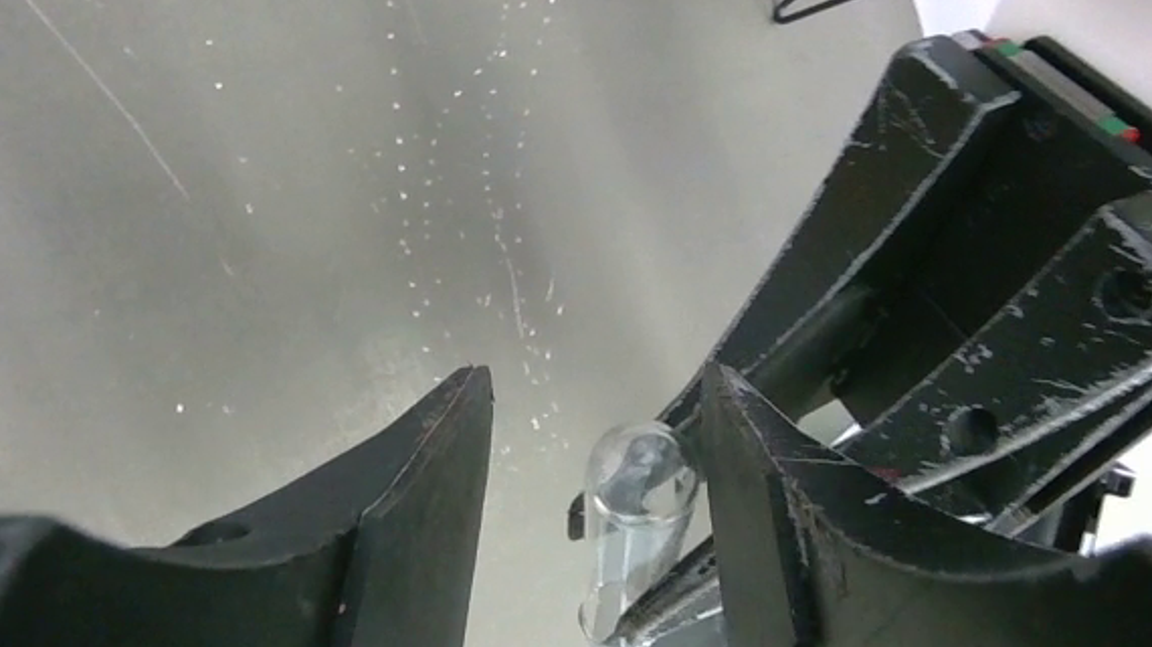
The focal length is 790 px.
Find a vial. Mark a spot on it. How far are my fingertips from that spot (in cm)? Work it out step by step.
Where the fingertips would meet: pixel (593, 386), depth ≈ 14.9 cm
Vial: pixel (643, 484), depth ≈ 16.0 cm
Ahead = object depth - fingertip depth = 16.0 - 14.9 = 1.1 cm
Right of the fingertips ≈ 1.0 cm
Down from the fingertips ≈ 2.1 cm
Straight-line distance = √(ahead² + right² + down²) = √(1.1² + 1.0² + 2.1²) = 2.6 cm
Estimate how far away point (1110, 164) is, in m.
0.123
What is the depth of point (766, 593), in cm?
8.7
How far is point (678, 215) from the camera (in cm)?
43.5
